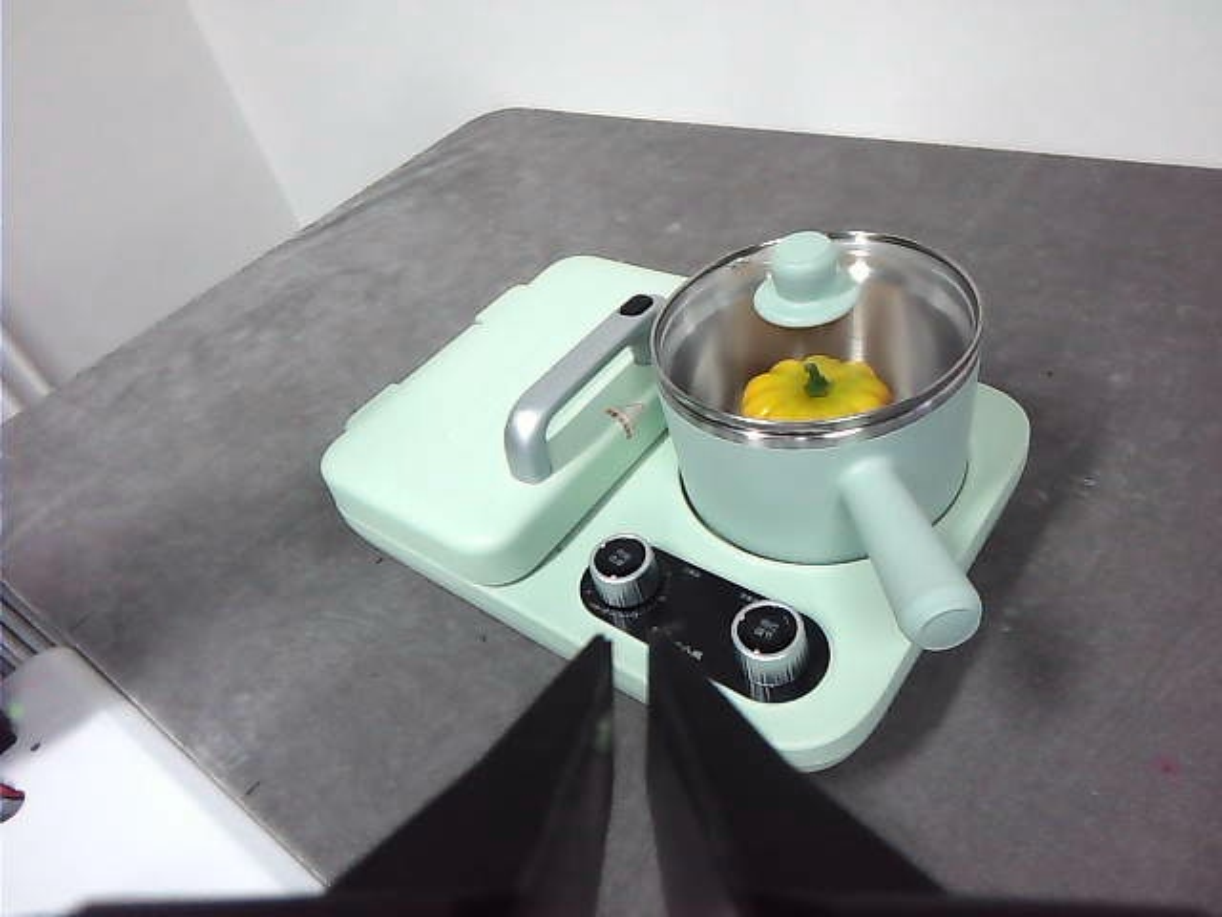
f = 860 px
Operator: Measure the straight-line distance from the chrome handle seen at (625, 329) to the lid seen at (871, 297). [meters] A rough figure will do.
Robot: around 0.13 m
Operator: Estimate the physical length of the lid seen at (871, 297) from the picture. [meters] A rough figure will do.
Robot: around 0.15 m
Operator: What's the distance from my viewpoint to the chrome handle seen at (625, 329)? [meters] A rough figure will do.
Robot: around 0.48 m
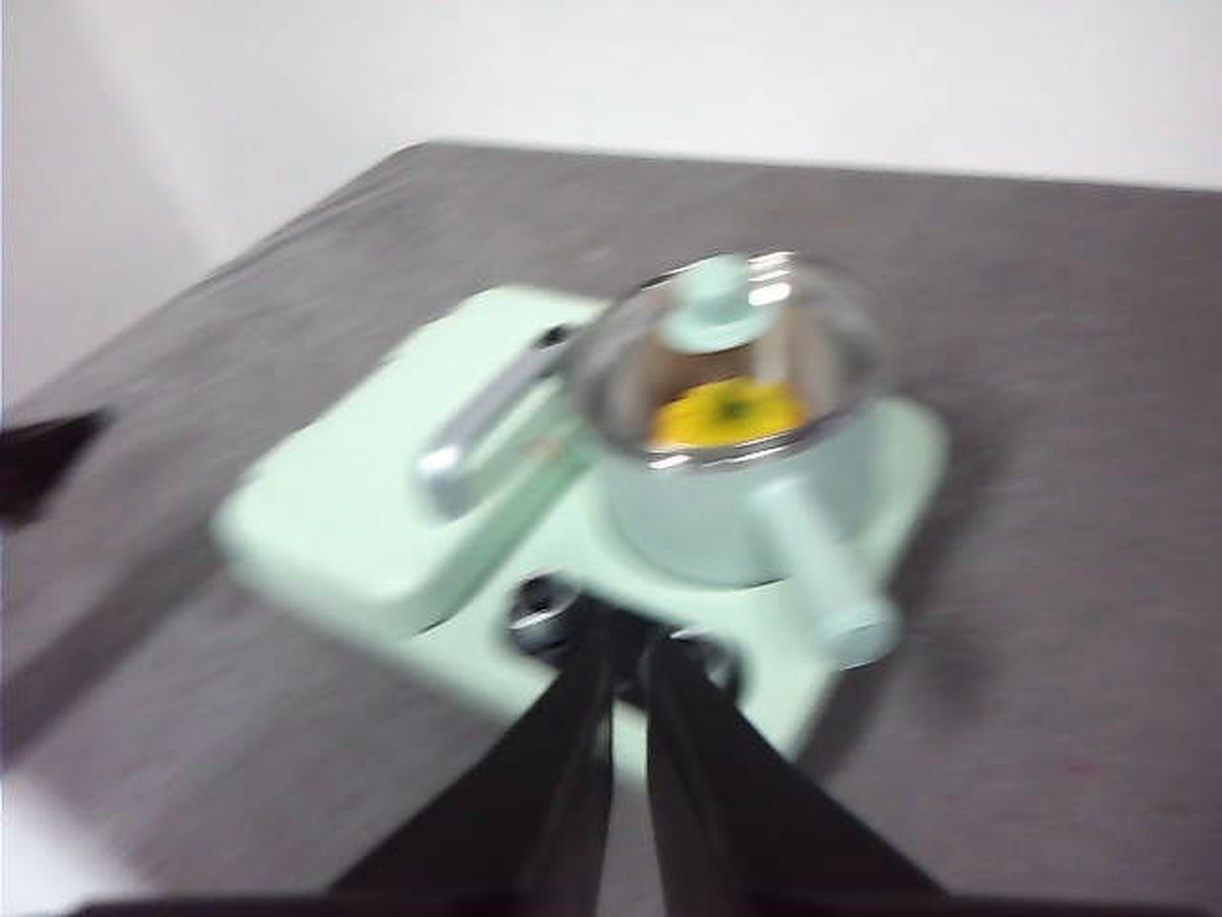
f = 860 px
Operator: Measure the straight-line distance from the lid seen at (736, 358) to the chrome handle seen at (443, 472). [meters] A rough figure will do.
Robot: around 0.16 m
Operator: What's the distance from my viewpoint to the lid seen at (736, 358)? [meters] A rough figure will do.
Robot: around 0.42 m
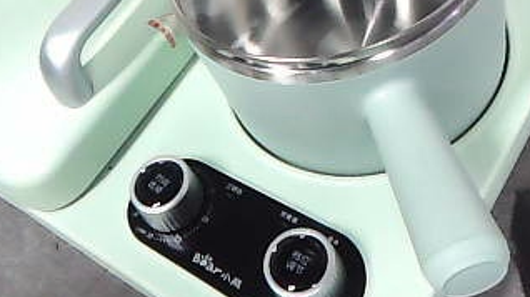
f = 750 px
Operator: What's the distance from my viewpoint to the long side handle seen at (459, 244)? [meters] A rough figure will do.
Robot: around 0.26 m
